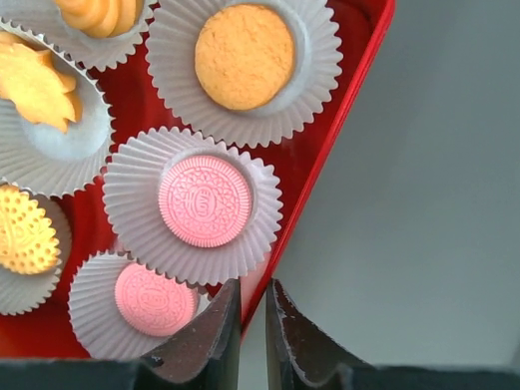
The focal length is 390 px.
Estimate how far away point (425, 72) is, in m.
0.17
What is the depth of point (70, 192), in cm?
17.7
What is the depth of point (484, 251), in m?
0.18
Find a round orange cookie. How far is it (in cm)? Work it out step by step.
Position in the image: (245, 49)
Opposite edges: (195, 57), (293, 57)
Apparent span = 293 - 195 = 98 px
Actual span ≈ 3.7 cm
Depth = focal length × actual span / apparent span = 390 × 3.7 / 98 = 14.7 cm
